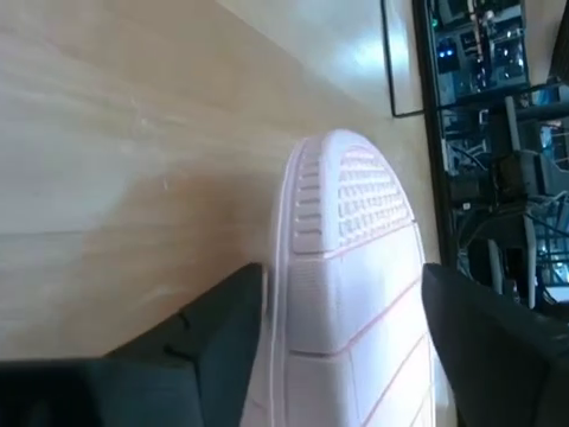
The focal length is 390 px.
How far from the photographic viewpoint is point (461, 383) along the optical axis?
3.25 inches

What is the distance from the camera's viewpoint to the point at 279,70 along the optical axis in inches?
6.88

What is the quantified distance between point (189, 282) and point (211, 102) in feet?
0.205

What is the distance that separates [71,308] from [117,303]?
11mm

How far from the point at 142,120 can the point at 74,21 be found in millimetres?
28

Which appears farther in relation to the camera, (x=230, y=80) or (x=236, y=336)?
(x=230, y=80)

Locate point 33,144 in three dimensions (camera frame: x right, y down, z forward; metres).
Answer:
(-0.055, -0.015, 0.089)

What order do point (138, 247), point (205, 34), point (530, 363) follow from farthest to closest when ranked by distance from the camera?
point (205, 34) > point (138, 247) > point (530, 363)

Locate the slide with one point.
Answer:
(344,225)

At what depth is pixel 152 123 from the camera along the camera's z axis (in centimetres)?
11.5

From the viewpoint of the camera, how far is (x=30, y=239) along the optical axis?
8.6 centimetres

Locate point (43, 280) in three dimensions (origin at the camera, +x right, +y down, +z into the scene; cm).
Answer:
(-5.2, 1.5, 8.7)

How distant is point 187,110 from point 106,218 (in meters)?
0.046

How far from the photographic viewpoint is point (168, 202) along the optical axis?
0.383 feet

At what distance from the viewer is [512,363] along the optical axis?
6.5 cm

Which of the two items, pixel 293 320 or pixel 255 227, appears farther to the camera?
pixel 255 227

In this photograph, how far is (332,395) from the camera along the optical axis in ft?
0.298

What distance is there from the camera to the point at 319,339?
0.295ft
